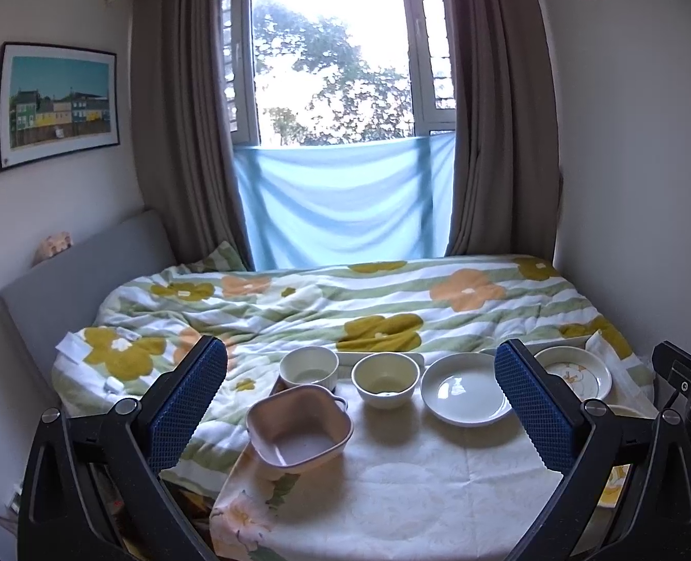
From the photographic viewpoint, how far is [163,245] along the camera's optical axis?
1.594 m

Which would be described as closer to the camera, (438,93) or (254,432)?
(254,432)

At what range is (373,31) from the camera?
1442 mm

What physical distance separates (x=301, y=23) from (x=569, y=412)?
2149 millimetres

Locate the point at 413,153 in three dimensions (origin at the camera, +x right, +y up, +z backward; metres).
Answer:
(0.360, 0.676, -1.571)

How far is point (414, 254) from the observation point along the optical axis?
69.06 inches

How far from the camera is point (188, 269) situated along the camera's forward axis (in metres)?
1.575

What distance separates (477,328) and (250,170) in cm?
143.6

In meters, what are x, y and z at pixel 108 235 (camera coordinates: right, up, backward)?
(-1.064, 0.170, -1.120)

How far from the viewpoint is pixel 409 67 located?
1.481 meters

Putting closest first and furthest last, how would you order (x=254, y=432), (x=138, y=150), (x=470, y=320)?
(x=254, y=432), (x=470, y=320), (x=138, y=150)

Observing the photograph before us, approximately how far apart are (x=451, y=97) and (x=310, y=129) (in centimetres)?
84.2

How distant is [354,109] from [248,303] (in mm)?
1216

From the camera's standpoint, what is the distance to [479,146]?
1376 mm

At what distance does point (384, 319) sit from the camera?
1090 millimetres

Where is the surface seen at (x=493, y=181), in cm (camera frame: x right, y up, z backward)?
(75.5, 49.6, -143.3)

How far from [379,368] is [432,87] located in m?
1.607

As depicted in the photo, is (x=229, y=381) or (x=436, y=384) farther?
(x=229, y=381)

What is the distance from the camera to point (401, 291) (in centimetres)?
126.1

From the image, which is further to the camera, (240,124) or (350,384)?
(240,124)

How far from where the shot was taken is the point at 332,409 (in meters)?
0.467

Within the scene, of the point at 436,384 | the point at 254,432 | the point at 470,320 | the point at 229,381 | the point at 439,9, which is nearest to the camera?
the point at 254,432

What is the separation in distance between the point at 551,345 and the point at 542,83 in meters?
1.439
